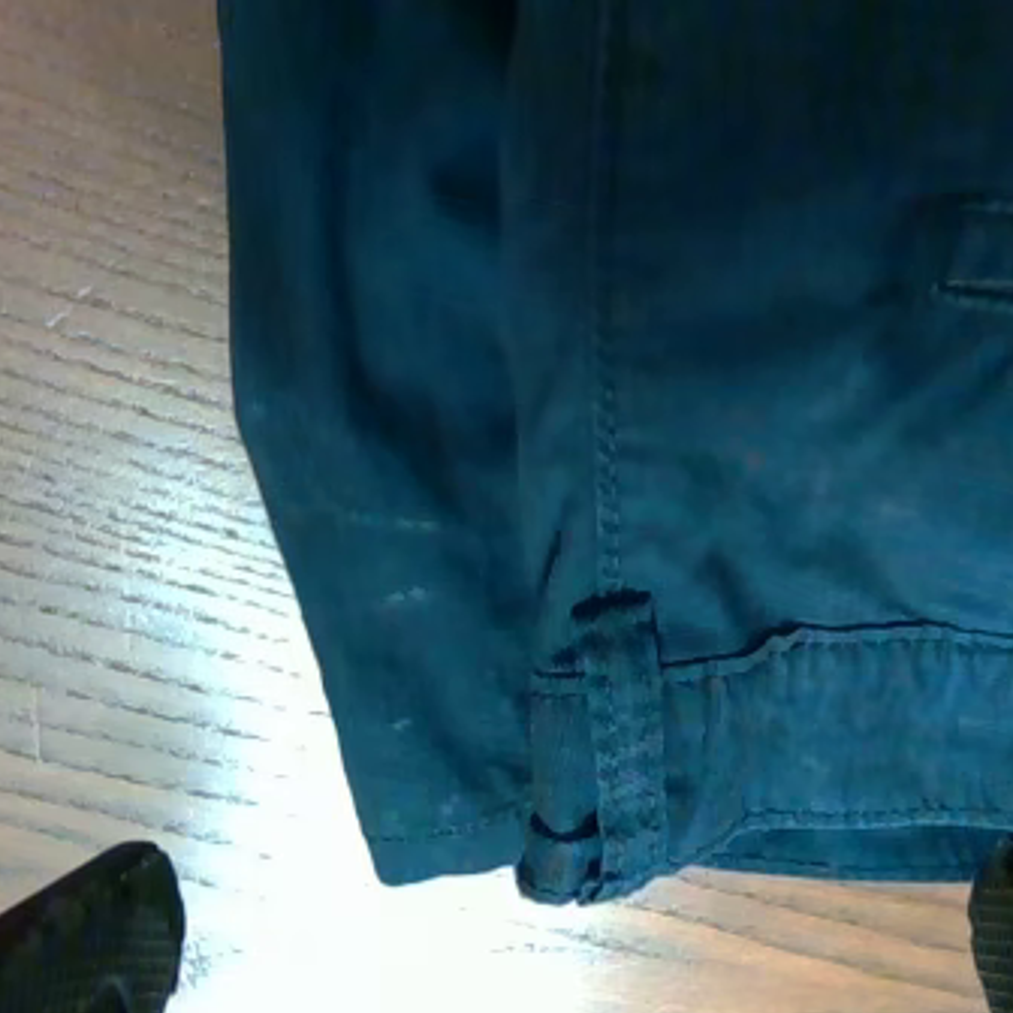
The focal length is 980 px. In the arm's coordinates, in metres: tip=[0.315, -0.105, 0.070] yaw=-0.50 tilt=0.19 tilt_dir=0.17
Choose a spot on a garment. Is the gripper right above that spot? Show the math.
Garment: at (884, 366)
Going straight down, the gripper lands at: (516, 624)
Offset right in the image ≈ 0.057 m
Offset up in the image ≈ 0.040 m
Image right, in the arm's axes = (cos(yaw), sin(yaw)) = (cos(-0.50), sin(-0.50)) = (0.878, -0.479)
Image up, in the arm's axes = (-sin(yaw), cos(yaw)) = (0.479, 0.878)
Move = offset right × image right + offset up × image up = 0.057 × (0.878, -0.479) + 0.040 × (0.479, 0.878) = (0.069, 0.008) m
Goal = tip + move = (0.315, -0.105) + (0.069, 0.008) = (0.384, -0.097) m
Length of the move = √(0.069² + 0.008²) = 0.069 m
Lined up (within 0.02 m)? 0.069 ≥ 0.02, so no
